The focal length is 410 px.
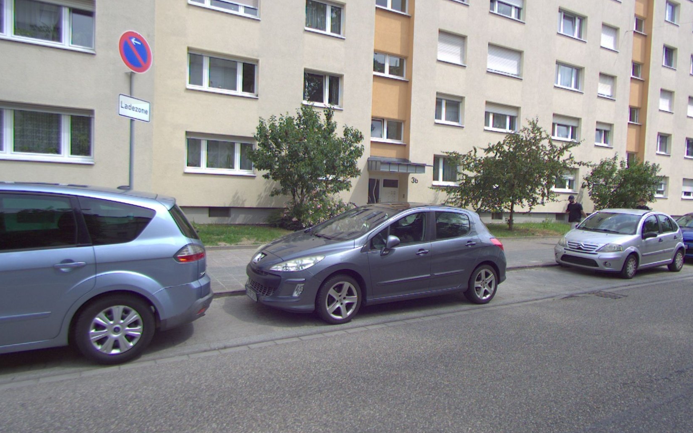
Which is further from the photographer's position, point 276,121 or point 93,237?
point 276,121

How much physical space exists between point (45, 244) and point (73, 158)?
8.52 m

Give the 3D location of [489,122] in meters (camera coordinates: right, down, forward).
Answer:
(7.26, -4.59, 20.82)

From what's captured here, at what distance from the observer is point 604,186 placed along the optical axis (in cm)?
2172

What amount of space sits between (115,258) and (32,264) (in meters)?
0.62

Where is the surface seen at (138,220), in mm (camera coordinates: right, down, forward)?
(-2010, 33, 4003)

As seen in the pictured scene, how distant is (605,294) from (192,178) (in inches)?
492

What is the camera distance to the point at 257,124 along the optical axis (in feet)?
50.3

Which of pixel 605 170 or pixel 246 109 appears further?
pixel 605 170

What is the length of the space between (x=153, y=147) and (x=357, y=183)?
308 inches

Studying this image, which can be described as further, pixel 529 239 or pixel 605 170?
pixel 605 170

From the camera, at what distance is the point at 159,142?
45.5 ft

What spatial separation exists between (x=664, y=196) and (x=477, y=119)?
17618mm

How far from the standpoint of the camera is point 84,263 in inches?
148

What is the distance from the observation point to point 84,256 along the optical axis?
3764 mm

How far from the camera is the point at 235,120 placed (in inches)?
587

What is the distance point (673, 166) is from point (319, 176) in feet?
88.8

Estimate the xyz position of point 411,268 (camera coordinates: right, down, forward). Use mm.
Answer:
(906, 695, 5729)

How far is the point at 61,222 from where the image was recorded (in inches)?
144

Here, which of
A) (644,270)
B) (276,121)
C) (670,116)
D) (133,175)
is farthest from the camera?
(670,116)

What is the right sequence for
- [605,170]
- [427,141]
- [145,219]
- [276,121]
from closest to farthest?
1. [145,219]
2. [276,121]
3. [427,141]
4. [605,170]

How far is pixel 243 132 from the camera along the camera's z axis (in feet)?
50.1

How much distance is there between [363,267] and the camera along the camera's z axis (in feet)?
17.7
